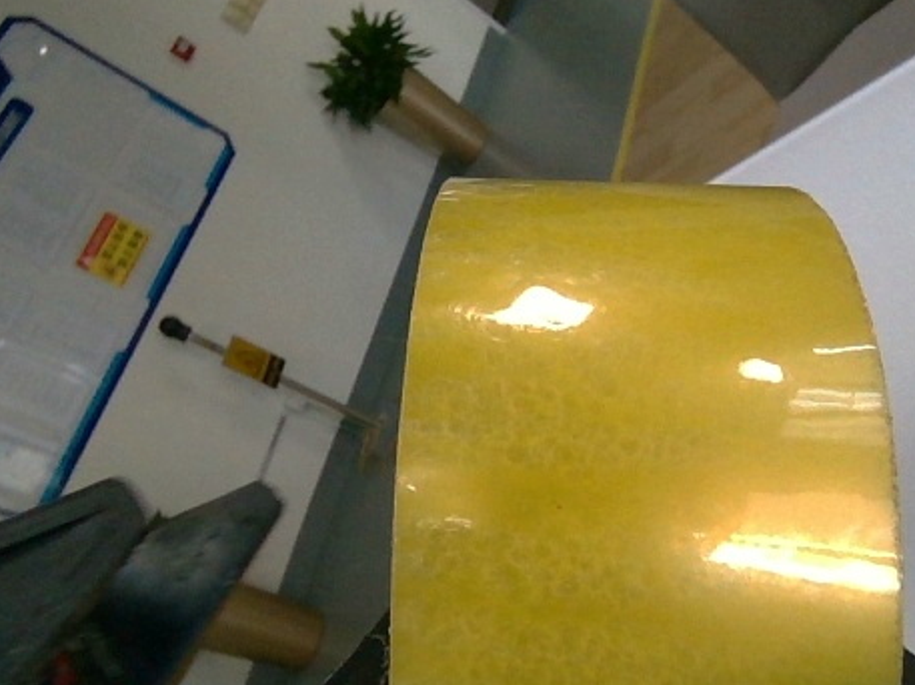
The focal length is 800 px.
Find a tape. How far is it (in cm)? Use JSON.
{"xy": [645, 547], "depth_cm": 7.2}
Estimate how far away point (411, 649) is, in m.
0.071
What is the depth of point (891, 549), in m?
0.073
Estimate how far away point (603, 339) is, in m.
0.078
